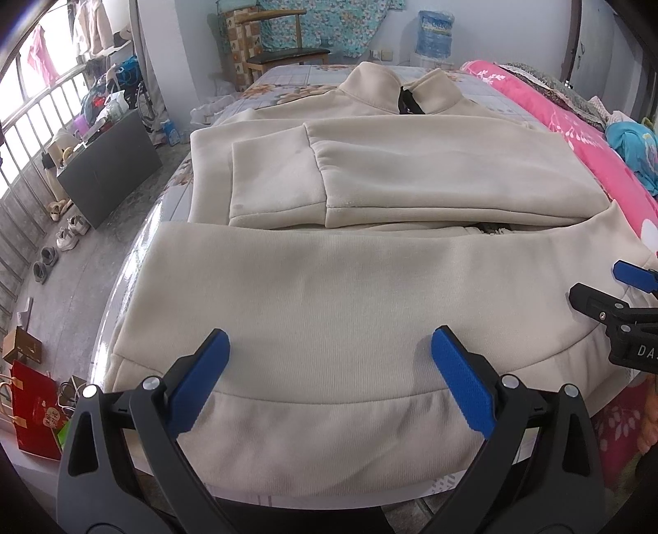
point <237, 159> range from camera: 0.19 m
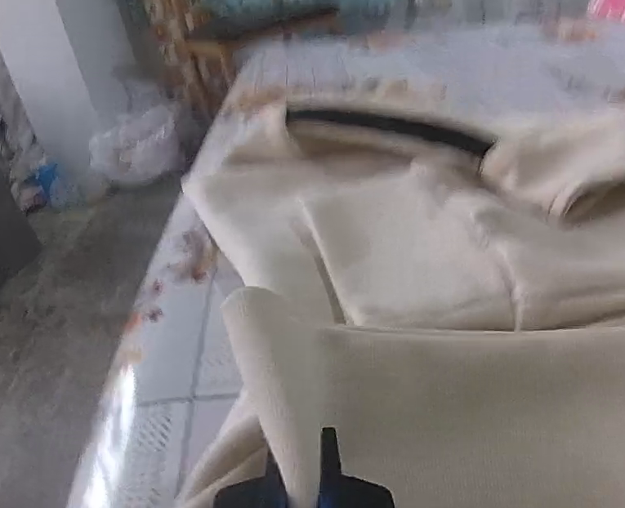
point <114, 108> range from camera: 1.68 m
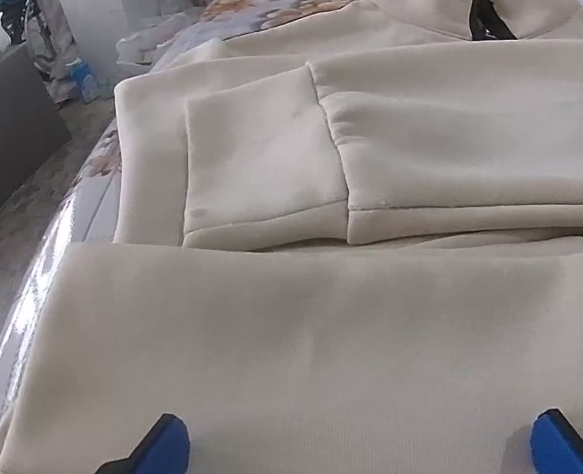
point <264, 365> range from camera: 0.12 m
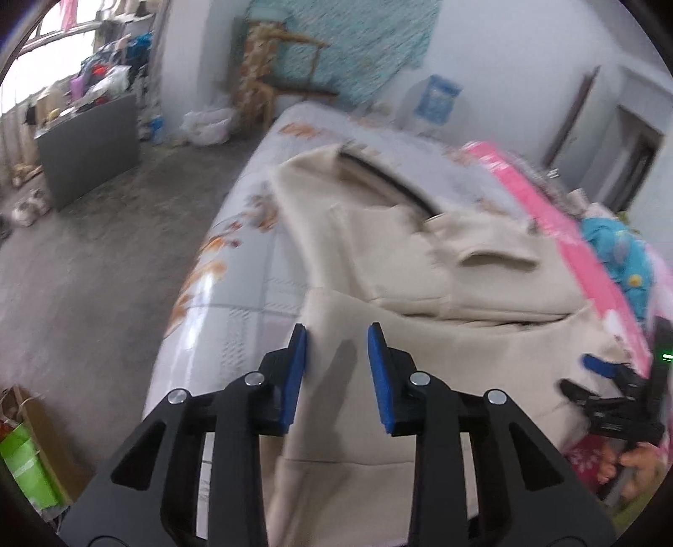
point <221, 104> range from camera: 1.37 m
